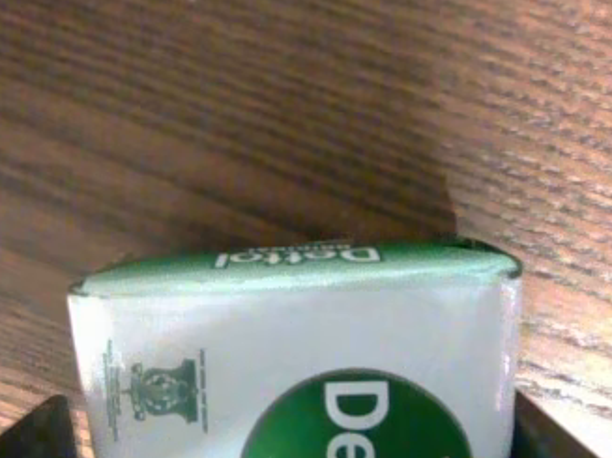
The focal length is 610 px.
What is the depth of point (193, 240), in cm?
10.0
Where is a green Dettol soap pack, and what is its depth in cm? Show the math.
Position in the image: (300, 367)
Edges: (85, 392), (511, 392)
Size in pixels = 511 - 85 = 426 px
Real size ~ 5.0 cm
Distance = focal length * real size / size in pixels = 610 * 5.0 / 426 = 7.2 cm
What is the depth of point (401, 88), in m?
0.093
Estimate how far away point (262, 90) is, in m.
0.095
